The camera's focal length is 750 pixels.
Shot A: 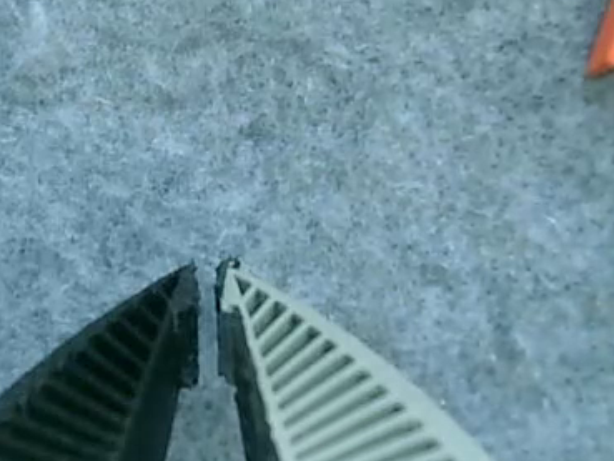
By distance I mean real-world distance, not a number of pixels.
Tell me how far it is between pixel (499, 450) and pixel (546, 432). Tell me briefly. About 9 mm.
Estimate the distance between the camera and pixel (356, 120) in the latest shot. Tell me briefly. Close to 136 mm.
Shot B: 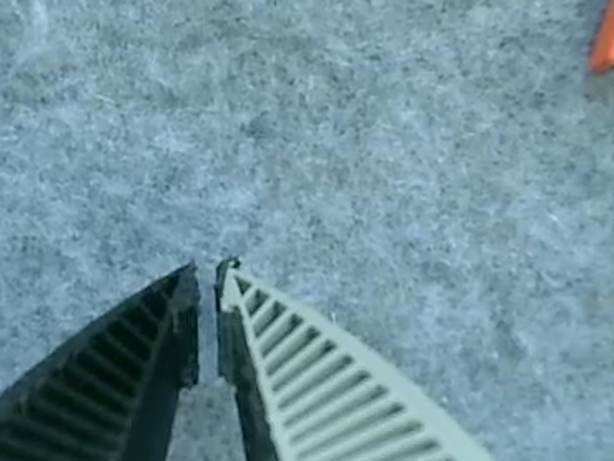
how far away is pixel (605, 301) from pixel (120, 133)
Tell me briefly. Estimated: 90 mm.
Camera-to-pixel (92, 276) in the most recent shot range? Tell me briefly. Roughly 133 mm.
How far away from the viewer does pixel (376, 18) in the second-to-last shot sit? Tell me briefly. Around 136 mm.
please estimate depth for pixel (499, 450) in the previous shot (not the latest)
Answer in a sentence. I'd say 137 mm.
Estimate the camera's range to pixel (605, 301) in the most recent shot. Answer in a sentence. It's about 138 mm away.
